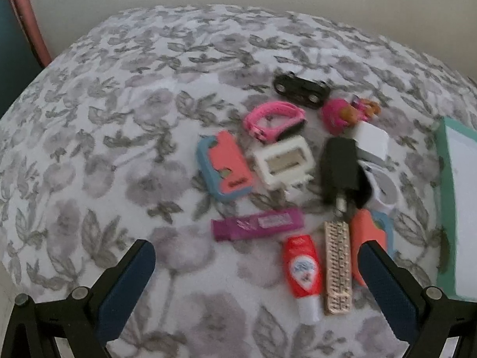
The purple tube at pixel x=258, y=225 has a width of 0.9 inches.
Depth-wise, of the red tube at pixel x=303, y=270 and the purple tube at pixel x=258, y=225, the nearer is the red tube.
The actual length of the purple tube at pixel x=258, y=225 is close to 3.2 inches.
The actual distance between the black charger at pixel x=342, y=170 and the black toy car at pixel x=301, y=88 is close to 5.2 inches.
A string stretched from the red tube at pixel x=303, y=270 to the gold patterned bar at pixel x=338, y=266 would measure 1.3 inches.
